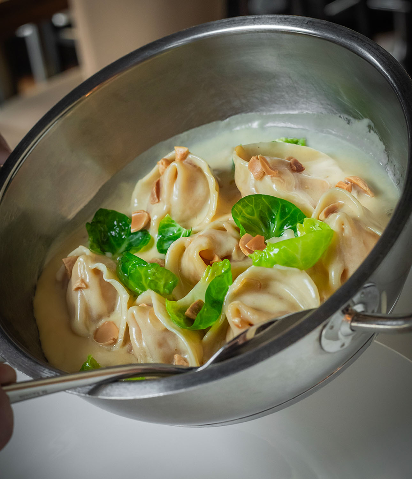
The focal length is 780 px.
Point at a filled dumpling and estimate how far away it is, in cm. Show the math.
Position in the image: (285, 173)
Edges: (234, 163), (338, 180)
Size in the image = √((338 − 234)² + (180 − 163)²) = 105 px
True size ≈ 6.3 cm
Depth = focal length × true size ÷ size in the image = 780 × 6.3 ÷ 105 = 46.8 cm
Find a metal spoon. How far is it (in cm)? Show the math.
Position in the image: (151, 369)
Edges: (9, 398), (311, 312)
Size in the image = √((311 − 9)² + (398 − 312)²) = 314 px
True size ≈ 14.0 cm
Depth = focal length × true size ÷ size in the image = 780 × 14.0 ÷ 314 = 34.8 cm
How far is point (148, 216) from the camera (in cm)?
48.7
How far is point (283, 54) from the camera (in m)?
0.478
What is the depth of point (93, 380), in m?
0.337
